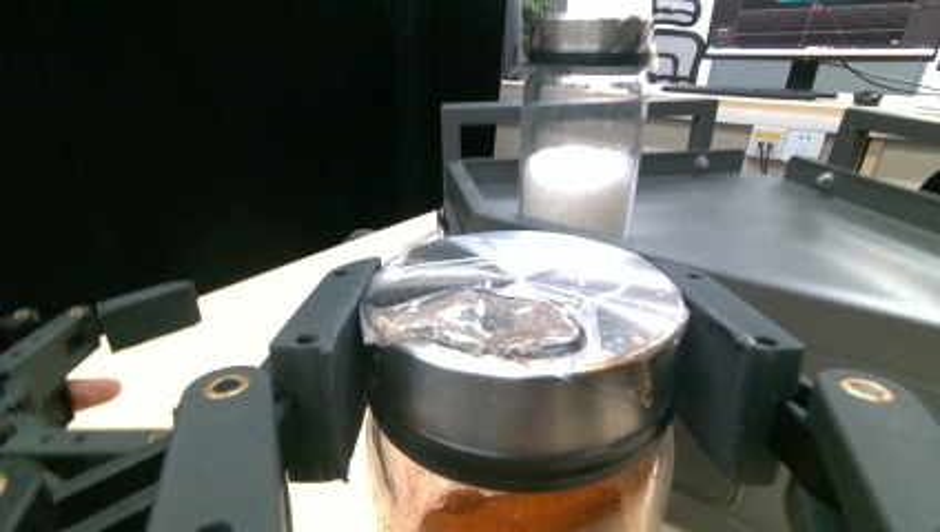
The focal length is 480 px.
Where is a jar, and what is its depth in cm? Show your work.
Location: (524, 322)
Endpoints: (371, 381), (675, 381)
Size in the image = 675 - 371 = 304 px
True size ≈ 4.9 cm
Distance = focal length · true size / size in the image = 480 · 4.9 / 304 = 7.7 cm
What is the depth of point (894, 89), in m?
1.534
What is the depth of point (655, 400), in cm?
7.5
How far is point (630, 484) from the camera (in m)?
0.078
